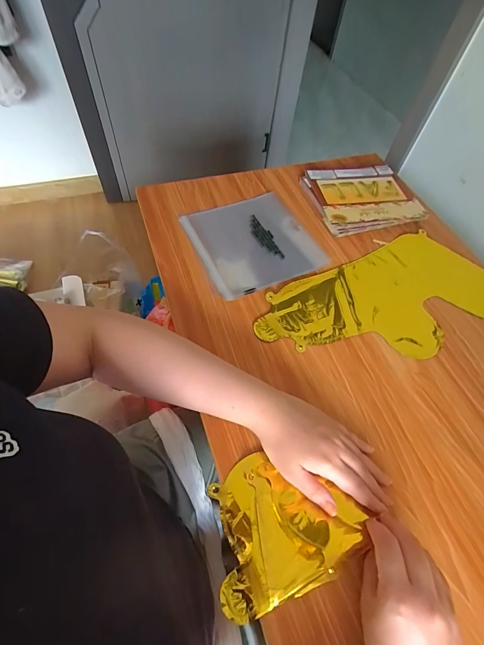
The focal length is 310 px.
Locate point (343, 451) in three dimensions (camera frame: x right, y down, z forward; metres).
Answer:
(0.111, 0.140, 0.341)

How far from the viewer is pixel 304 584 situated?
30.0cm

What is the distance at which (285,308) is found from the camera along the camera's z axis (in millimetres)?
474

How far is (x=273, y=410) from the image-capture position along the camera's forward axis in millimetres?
348

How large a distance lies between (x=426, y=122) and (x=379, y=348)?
0.646 m

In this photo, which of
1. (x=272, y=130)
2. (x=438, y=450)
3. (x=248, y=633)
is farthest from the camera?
(x=272, y=130)

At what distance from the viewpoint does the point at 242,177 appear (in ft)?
2.063

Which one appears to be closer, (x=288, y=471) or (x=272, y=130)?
(x=288, y=471)

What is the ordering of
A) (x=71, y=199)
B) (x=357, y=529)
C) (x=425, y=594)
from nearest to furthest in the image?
(x=425, y=594), (x=357, y=529), (x=71, y=199)

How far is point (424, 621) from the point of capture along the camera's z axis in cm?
23.8

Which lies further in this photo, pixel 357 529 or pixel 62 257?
pixel 62 257

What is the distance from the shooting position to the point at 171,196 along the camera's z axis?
0.603m

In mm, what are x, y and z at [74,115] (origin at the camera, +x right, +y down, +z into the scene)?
(-810, -1004, 1520)

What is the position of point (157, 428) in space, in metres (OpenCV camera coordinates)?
(-0.157, 0.198, 0.588)

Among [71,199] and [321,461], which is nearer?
[321,461]

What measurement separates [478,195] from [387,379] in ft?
2.595

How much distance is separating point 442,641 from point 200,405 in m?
0.275

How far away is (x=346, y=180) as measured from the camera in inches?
24.50

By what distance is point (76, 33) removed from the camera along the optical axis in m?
1.111

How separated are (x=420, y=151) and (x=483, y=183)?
0.225m

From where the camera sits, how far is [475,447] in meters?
0.388

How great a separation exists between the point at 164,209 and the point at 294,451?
500 mm

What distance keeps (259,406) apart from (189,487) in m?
0.309
